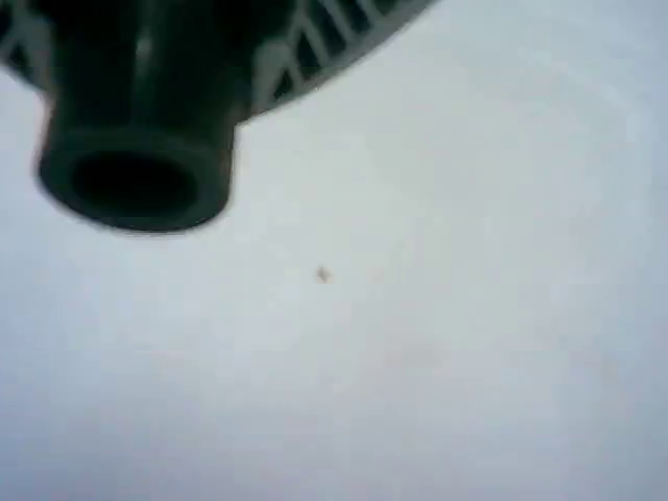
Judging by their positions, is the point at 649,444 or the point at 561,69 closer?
the point at 561,69

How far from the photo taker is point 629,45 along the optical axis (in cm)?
16.3

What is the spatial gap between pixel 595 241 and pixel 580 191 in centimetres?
2.4

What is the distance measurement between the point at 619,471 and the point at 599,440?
2.7cm

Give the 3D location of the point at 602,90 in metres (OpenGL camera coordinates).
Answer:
(0.098, 0.054, -0.169)

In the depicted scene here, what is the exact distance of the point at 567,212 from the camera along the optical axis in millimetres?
190

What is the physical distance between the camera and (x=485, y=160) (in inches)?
7.17

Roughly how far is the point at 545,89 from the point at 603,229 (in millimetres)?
64

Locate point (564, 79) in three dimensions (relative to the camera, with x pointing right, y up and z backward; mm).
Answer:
(83, 58, -168)

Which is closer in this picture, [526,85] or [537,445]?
[526,85]

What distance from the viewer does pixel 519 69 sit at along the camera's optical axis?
0.551ft

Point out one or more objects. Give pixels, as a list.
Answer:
- black sleeve (136, 167)

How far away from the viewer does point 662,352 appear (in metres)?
0.217

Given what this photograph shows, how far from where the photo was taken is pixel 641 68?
0.543 ft

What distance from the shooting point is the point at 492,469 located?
255mm

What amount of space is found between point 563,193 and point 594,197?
0.49 inches

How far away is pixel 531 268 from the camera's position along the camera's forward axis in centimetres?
20.2
